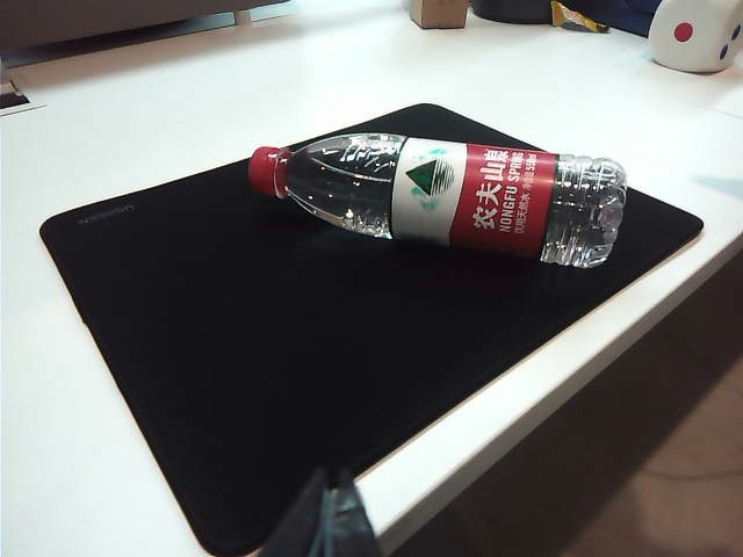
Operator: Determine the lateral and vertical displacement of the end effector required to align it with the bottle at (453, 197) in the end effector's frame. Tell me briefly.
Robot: It's 1.9in to the right and 0.9in down.
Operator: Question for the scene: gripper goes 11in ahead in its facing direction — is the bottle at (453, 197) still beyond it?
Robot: no
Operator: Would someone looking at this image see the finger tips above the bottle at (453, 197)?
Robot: No.
